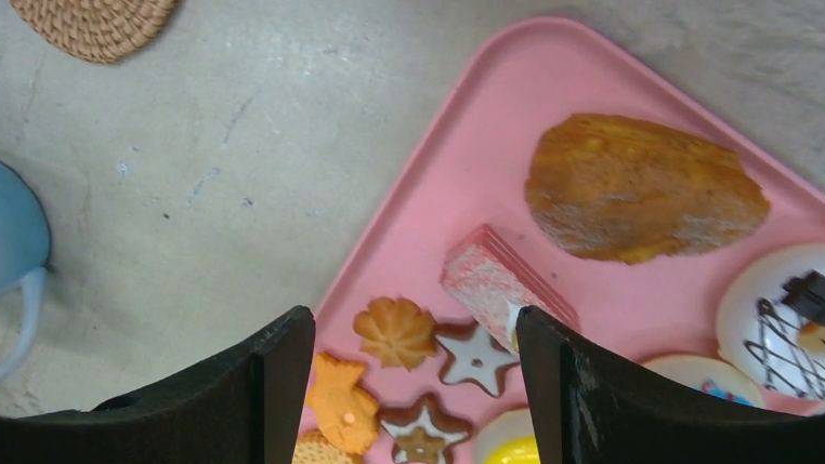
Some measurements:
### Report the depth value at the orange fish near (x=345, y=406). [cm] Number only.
25.8

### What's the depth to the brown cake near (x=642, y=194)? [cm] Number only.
18.3

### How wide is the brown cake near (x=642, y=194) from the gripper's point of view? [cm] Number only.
5.8

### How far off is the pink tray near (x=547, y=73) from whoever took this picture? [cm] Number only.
19.5

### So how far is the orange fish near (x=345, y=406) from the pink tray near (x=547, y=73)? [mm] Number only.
194

